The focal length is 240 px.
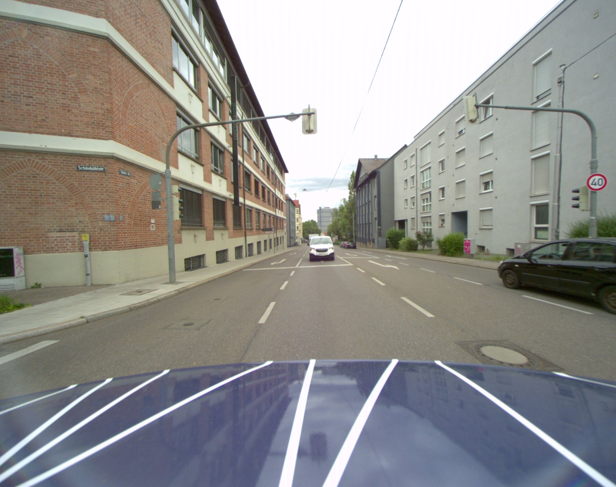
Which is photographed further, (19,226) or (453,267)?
(453,267)

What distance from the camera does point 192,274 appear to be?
12.3 metres

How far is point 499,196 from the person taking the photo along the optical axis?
16.7 m

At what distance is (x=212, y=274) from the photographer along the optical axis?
39.7ft

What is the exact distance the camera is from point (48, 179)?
7.31 metres

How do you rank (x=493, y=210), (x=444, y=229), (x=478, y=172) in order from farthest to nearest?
(x=444, y=229)
(x=478, y=172)
(x=493, y=210)

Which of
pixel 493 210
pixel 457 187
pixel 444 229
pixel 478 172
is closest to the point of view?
pixel 493 210

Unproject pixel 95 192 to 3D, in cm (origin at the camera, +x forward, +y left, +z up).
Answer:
(772, 660, 159)

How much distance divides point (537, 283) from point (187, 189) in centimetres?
1420

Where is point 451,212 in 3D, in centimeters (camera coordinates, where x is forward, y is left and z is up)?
(2272, -1370, 290)

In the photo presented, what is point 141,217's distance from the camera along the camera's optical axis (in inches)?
362

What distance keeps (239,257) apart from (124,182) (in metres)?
13.3

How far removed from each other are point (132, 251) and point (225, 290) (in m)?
3.59

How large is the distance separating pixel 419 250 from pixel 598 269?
23.2 meters

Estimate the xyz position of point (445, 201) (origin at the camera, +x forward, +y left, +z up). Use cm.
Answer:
(2373, -1367, 418)

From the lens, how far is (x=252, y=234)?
83.3ft

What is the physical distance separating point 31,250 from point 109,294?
8.31ft

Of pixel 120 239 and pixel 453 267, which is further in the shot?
pixel 453 267

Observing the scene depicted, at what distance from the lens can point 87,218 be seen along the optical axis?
7.70 metres

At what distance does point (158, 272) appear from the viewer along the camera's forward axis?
33.1ft

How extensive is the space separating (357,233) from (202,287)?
61.8 m

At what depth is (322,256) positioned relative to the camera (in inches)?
686

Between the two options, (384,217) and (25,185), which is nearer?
(25,185)
